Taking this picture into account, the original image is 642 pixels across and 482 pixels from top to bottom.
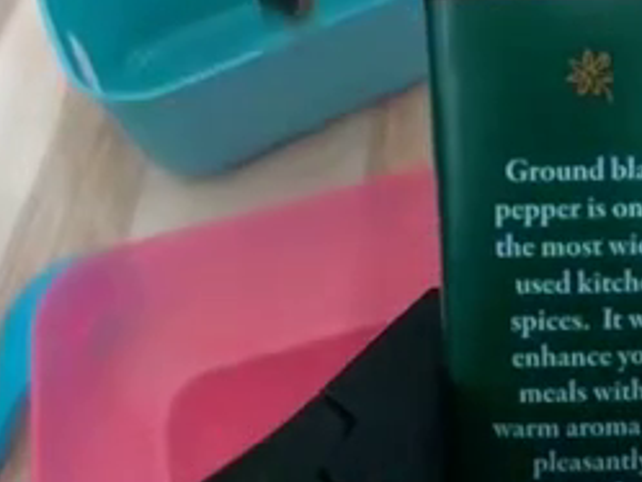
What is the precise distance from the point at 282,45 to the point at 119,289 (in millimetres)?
97

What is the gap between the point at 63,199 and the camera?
35.5cm

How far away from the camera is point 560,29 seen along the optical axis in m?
0.071

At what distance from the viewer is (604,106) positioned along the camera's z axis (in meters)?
0.072

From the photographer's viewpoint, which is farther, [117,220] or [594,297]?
[117,220]

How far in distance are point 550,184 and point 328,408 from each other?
0.028m

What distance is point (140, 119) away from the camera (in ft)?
0.990

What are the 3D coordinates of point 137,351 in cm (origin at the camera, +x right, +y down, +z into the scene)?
(-5.5, 3.4, 28.3)

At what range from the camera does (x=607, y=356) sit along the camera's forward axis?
2.96 inches

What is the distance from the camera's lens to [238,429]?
0.935 feet

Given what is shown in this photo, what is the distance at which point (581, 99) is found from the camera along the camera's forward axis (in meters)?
0.072

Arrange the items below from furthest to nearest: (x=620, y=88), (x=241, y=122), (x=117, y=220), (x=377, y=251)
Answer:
(x=117, y=220) → (x=241, y=122) → (x=377, y=251) → (x=620, y=88)

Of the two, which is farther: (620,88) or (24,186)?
(24,186)

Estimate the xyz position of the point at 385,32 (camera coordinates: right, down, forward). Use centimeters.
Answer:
(2.4, -7.7, 30.7)

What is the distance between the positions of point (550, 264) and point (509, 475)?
2.1cm

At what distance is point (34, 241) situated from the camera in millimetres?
347

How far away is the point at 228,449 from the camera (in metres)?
0.282

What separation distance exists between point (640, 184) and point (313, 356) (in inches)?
8.92

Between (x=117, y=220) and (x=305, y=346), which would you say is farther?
(x=117, y=220)

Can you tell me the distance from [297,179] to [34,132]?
119 mm

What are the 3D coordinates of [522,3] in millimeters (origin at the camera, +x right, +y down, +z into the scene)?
(18, -21, 71)

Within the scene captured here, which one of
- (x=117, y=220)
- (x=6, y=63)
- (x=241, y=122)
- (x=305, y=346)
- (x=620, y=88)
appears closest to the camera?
(x=620, y=88)

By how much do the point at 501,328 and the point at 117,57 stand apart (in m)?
0.326
